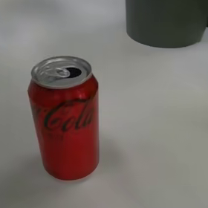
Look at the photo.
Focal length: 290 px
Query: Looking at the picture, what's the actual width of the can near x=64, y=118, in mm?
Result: I'd say 63 mm.
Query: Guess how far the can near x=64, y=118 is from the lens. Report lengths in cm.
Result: Looks like 26.0 cm.
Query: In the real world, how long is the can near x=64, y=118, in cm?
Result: It's about 13.0 cm long.
